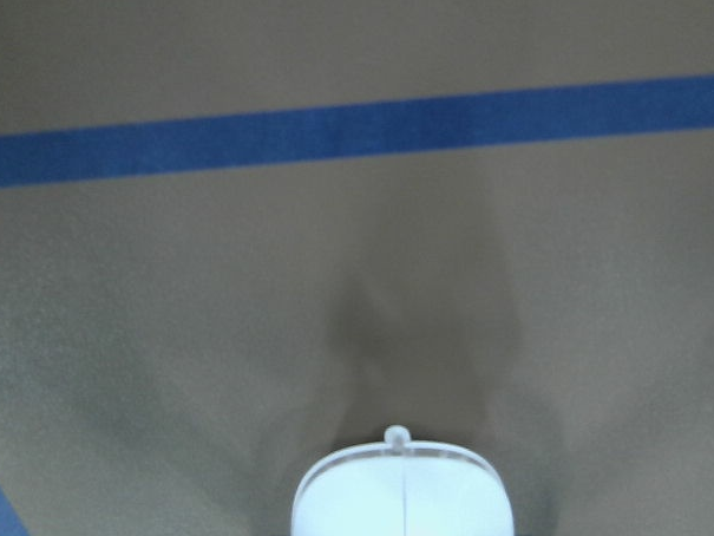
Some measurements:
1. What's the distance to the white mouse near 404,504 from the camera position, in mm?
129mm
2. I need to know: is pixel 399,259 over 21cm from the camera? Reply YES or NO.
NO
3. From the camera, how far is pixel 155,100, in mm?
99mm
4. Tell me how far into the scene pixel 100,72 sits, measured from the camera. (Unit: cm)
9.6cm
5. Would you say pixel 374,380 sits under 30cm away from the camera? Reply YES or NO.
YES
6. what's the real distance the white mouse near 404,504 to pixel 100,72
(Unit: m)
0.111m
